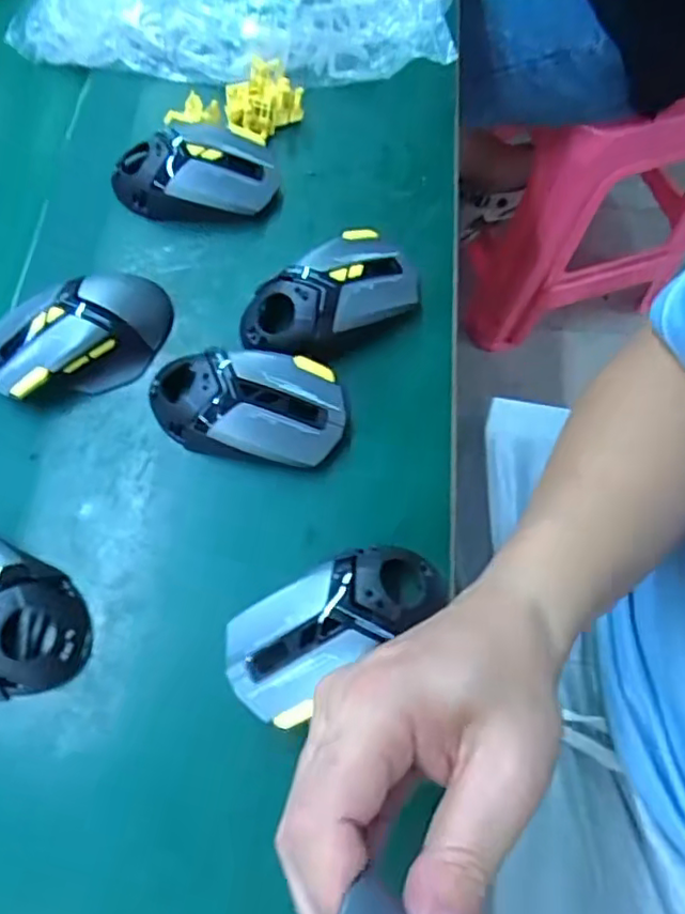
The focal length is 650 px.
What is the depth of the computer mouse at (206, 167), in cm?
46.4
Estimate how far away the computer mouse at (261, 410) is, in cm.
38.8
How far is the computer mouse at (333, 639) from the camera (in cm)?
33.8
